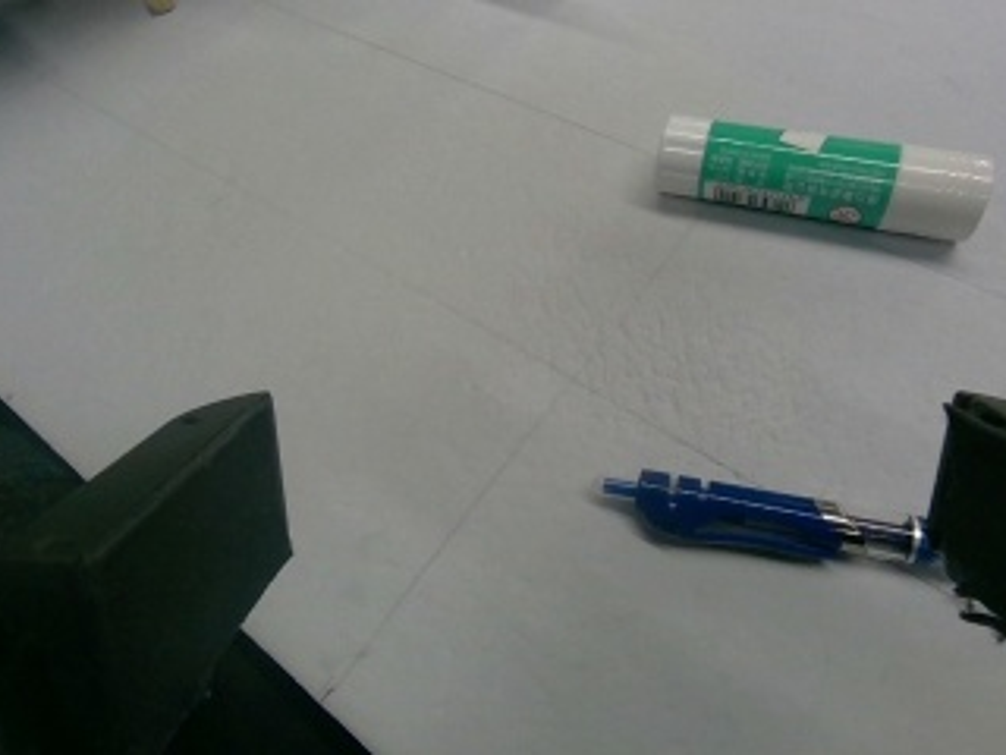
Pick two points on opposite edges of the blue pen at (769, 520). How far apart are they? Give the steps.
Real span ≈ 1.6 cm
Opposite edges: (764, 555), (774, 493)
Span in the image = √((774 − 764)² + (555 − 493)²) = 63 px
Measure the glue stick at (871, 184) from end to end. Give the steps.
Real span ≈ 9.8 cm
Opposite edges: (657, 151), (987, 202)
Span in the image = √((987 − 657)² + (202 − 151)²) = 334 px
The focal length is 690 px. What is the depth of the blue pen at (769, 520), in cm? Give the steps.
Depth = focal length × real span ÷ span in the image = 690 × 1.6 ÷ 63 = 17.5 cm
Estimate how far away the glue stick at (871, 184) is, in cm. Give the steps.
Depth = focal length × real span ÷ span in the image = 690 × 9.8 ÷ 334 = 20.2 cm
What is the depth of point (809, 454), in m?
0.188
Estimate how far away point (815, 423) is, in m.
0.192
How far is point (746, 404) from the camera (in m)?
0.197
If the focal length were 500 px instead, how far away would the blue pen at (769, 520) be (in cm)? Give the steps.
Depth = focal length × real span ÷ span in the image = 500 × 1.6 ÷ 63 = 12.7 cm
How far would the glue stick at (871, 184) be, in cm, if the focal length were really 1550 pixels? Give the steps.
Depth = focal length × real span ÷ span in the image = 1550 × 9.8 ÷ 334 = 45.5 cm
